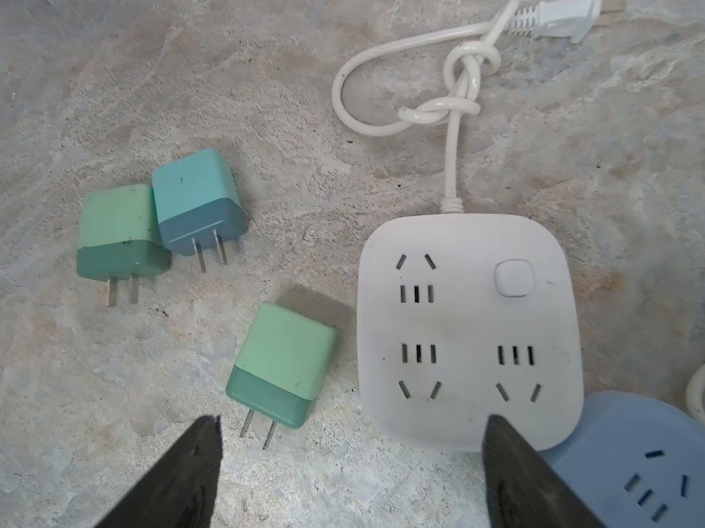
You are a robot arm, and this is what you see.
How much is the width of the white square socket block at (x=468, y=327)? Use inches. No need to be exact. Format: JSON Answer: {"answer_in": 4}
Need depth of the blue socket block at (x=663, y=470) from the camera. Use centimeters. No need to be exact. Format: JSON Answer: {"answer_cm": 15}
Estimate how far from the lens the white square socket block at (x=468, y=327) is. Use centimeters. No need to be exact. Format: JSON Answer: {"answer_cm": 17}
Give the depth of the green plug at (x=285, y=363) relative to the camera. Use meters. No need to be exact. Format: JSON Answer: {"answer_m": 0.18}
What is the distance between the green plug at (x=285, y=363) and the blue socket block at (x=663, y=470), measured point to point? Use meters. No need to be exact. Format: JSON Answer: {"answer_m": 0.16}
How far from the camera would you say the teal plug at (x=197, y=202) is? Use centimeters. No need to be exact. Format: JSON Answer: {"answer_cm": 20}
